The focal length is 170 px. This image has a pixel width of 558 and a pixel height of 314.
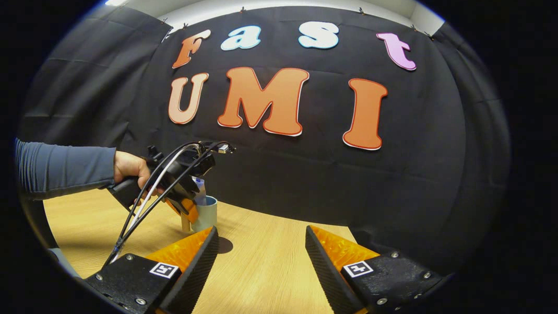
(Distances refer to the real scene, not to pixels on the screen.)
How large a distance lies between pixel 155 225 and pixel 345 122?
2.390 ft

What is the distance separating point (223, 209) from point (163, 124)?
639mm

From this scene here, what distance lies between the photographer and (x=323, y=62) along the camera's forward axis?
1.769 ft

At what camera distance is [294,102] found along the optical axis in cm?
57.5

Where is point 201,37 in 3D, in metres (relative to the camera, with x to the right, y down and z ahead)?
(-0.435, -0.816, 0.669)

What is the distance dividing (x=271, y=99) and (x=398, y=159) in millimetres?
544

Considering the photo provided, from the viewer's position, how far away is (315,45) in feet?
1.767

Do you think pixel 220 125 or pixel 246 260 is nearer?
pixel 246 260

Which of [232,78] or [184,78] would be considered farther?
[184,78]

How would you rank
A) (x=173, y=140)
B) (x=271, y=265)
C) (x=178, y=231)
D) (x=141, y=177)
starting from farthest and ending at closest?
(x=173, y=140) > (x=178, y=231) > (x=271, y=265) > (x=141, y=177)

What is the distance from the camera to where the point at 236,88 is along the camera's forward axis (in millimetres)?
625

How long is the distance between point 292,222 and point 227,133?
0.486 m

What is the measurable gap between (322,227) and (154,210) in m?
0.635

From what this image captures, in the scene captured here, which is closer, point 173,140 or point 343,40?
point 343,40

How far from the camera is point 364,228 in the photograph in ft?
1.872

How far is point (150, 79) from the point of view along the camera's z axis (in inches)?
28.18

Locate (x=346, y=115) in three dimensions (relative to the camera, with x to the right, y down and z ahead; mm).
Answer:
(242, -163, 541)

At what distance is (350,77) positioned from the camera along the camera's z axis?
0.522 metres

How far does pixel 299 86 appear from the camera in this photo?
564 mm

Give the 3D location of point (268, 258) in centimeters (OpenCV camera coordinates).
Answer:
(-1.9, 29.1, 35.2)

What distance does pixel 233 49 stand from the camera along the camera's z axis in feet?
2.055

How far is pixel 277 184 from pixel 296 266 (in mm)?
368

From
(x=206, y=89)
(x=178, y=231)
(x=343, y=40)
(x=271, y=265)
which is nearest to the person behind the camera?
(x=271, y=265)
